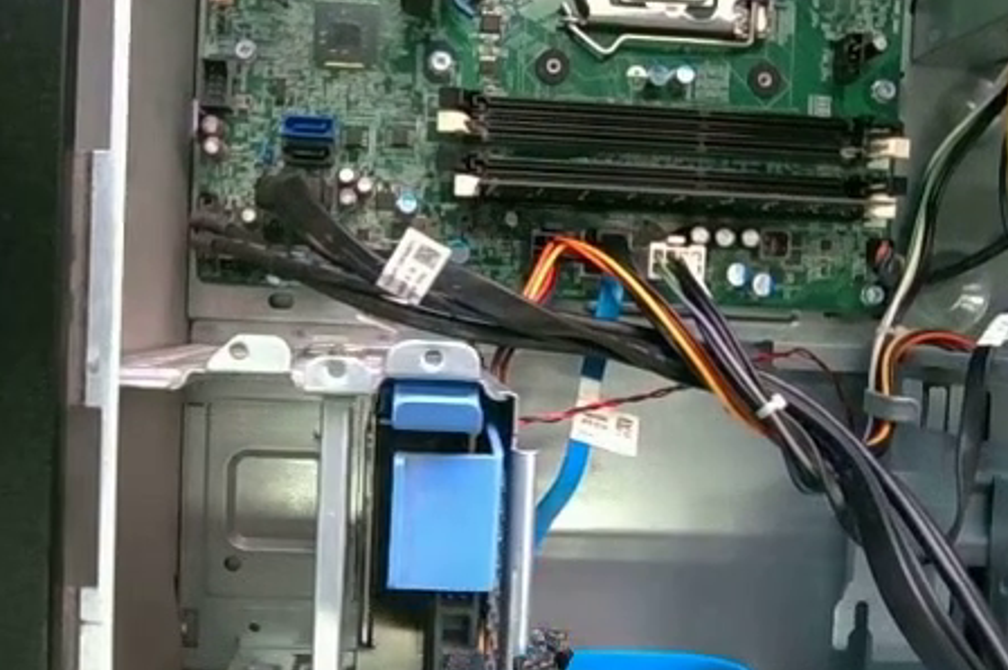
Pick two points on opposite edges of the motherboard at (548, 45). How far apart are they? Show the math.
Physical span ≈ 24.4 cm
Endpoints: (201, 39), (900, 53)
Apparent span = √((900 - 201)² + (53 - 39)²) = 699 px
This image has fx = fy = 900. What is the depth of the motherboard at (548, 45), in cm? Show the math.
Distance from the camera = focal length · physical span / apparent span = 900 · 24.4 / 699 = 31.4 cm
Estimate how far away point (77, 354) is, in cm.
15.2
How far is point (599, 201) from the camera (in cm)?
29.8
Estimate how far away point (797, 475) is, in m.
0.263
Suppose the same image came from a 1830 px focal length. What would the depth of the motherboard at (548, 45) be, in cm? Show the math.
Distance from the camera = focal length · physical span / apparent span = 1830 · 24.4 / 699 = 63.9 cm
